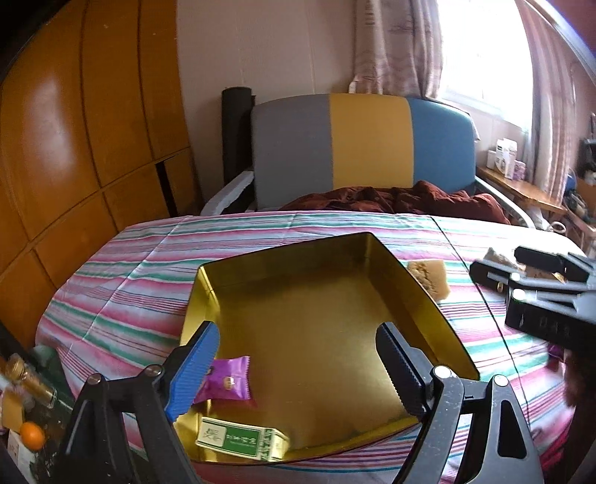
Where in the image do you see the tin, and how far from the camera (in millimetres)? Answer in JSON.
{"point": [421, 298], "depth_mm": 240}
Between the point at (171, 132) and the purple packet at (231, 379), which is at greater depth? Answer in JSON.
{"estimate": "point at (171, 132)"}
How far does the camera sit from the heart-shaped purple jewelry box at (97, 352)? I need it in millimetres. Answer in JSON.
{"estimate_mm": null}
